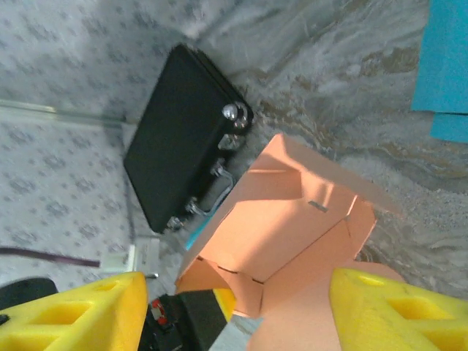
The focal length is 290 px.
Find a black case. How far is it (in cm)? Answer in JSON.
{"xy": [197, 118], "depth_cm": 43.5}
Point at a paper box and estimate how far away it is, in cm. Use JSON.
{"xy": [296, 219], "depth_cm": 26.2}
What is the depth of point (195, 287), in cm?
28.5
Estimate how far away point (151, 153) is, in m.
0.54
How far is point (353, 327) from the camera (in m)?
0.08
